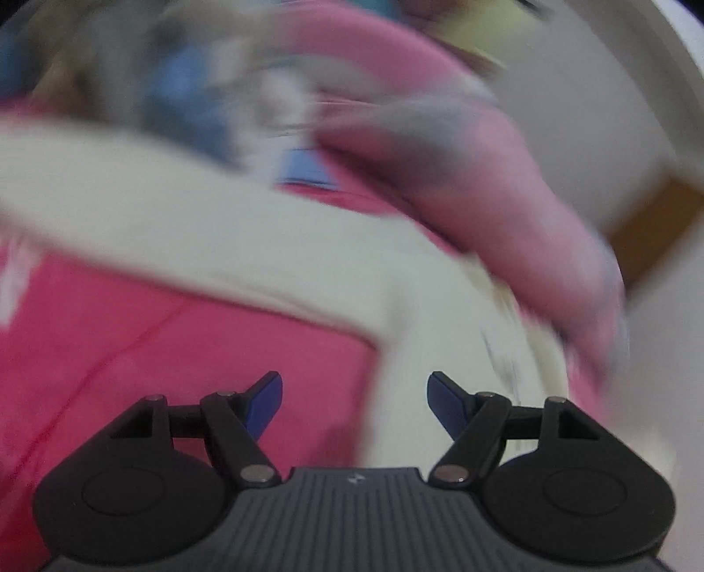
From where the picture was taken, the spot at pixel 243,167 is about 30.0 centimeters away.
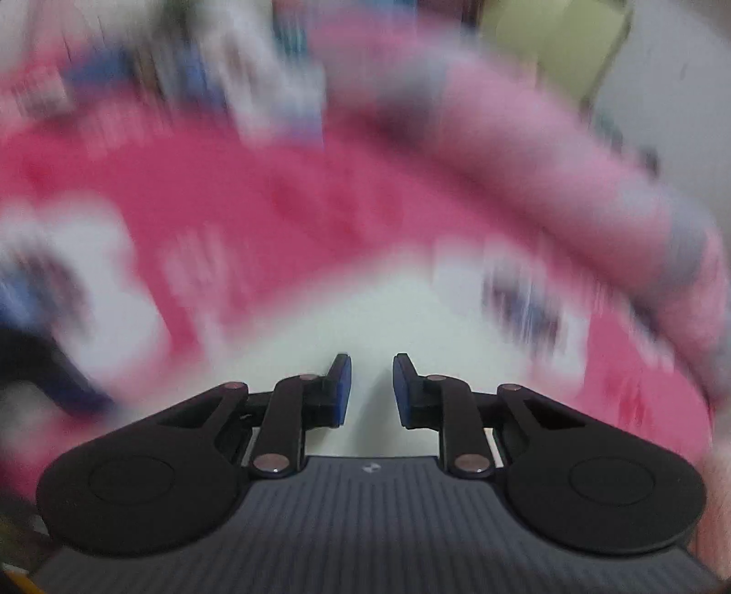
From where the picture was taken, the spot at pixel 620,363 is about 40.6 centimeters away.
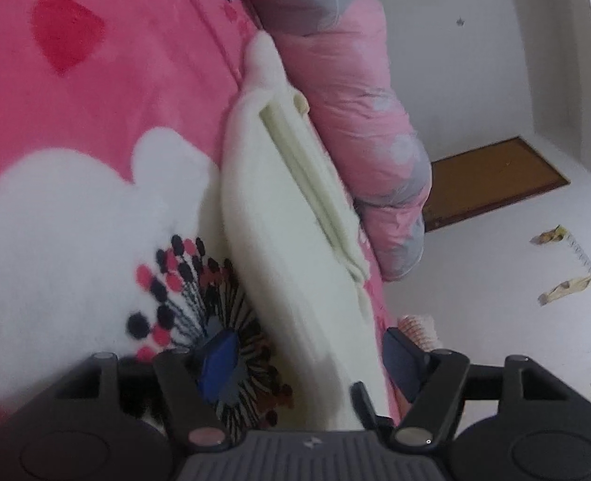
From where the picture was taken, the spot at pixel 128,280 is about 12.2 centimeters away.
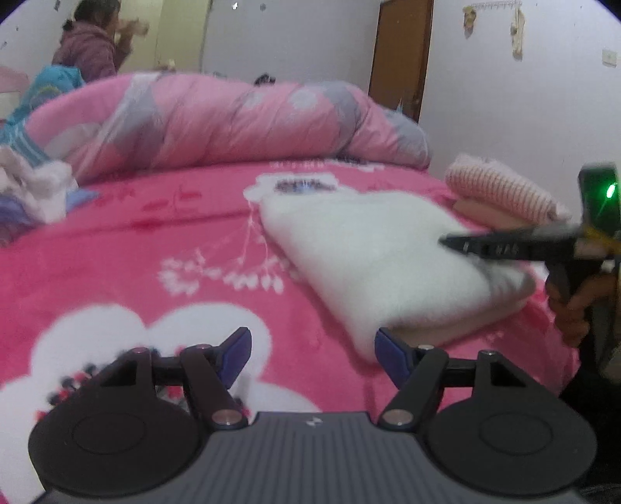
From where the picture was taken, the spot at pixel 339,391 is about 16.9 centimeters away.
